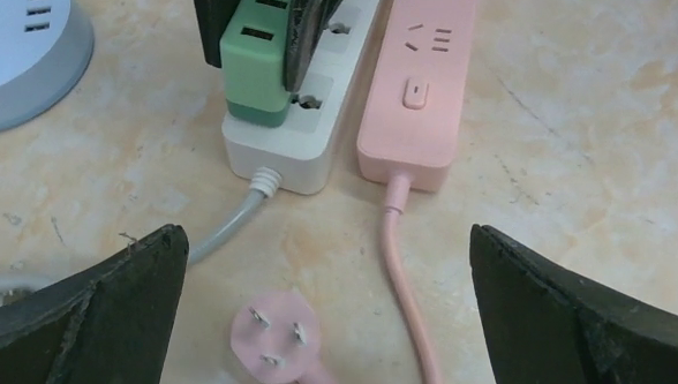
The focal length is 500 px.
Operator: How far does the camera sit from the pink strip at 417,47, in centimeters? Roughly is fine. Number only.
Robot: 25
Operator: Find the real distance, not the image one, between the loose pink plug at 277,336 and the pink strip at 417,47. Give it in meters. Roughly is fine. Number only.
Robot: 0.15
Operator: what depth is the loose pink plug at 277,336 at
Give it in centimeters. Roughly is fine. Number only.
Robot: 20
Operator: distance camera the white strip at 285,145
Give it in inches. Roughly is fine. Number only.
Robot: 8
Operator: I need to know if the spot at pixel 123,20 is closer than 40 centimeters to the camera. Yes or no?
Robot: Yes
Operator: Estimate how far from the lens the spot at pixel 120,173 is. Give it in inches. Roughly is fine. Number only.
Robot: 10
